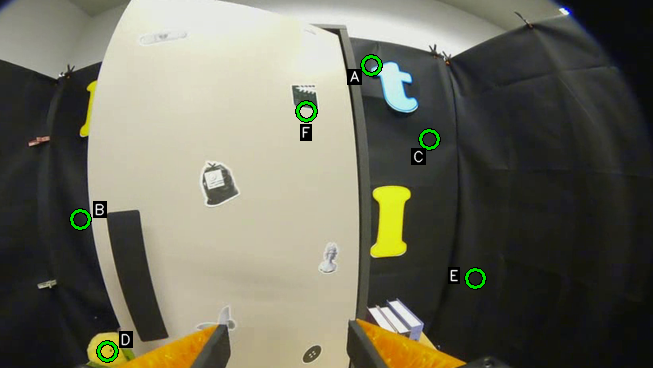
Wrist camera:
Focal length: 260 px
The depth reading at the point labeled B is 606mm.
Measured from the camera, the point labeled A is 896mm away.
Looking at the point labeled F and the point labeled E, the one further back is the point labeled E.
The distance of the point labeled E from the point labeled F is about 923mm.
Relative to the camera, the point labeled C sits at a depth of 916mm.
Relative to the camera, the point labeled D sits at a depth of 348mm.
